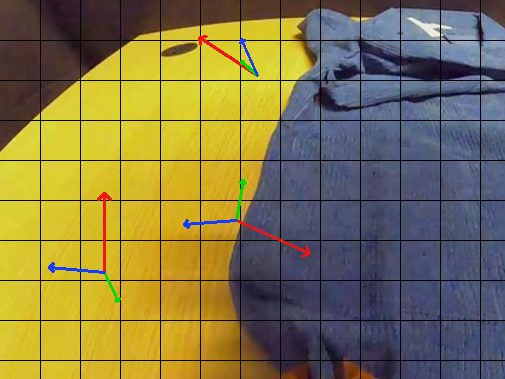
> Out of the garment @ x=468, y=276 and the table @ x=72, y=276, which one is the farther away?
the table
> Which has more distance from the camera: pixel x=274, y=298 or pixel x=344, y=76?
pixel x=344, y=76
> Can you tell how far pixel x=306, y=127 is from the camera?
roughly 27 centimetres
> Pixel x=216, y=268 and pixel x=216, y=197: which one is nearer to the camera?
pixel x=216, y=268
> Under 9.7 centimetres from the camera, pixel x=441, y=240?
no
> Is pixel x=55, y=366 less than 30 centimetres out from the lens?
yes
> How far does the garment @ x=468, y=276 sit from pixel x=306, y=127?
roughly 16 centimetres
